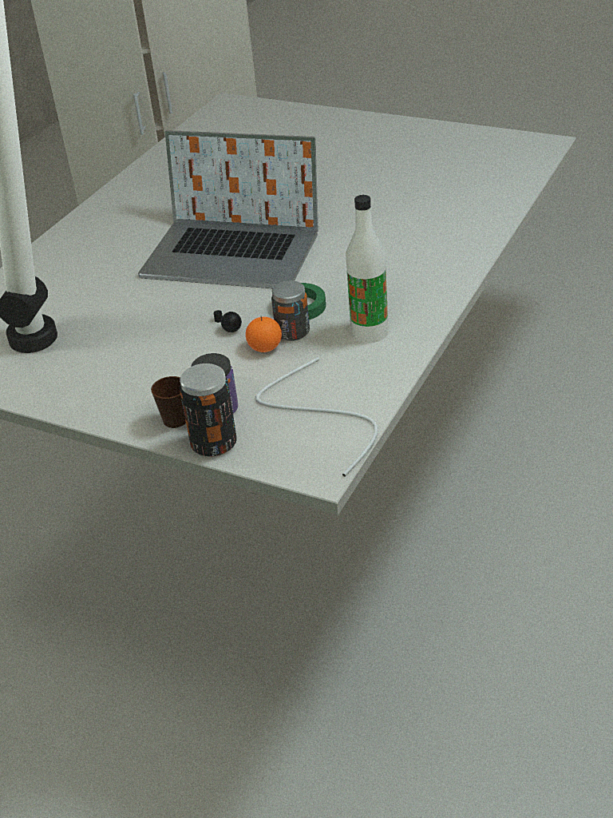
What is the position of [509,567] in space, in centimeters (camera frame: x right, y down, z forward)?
(48.8, 38.1, 266.0)

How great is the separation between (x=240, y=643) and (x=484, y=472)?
820mm

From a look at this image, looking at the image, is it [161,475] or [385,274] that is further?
[161,475]

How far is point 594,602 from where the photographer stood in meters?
2.555

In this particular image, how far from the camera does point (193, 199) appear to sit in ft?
8.523

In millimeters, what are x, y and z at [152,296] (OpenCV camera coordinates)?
(-335, -244, 2409)

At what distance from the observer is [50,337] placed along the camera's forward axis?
2.281 m

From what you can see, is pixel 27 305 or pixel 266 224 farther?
pixel 266 224

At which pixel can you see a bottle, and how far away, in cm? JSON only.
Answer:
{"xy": [366, 278], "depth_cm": 211.4}

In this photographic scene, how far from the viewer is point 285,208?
100.23 inches

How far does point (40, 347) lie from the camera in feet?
7.455

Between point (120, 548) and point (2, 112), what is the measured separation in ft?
4.033

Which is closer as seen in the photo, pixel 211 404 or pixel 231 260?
pixel 211 404

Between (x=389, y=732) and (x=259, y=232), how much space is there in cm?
115.2

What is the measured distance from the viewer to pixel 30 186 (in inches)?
176.02

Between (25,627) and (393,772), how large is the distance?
3.130 feet

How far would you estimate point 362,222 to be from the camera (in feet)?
6.775

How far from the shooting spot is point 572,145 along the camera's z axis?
2830 millimetres
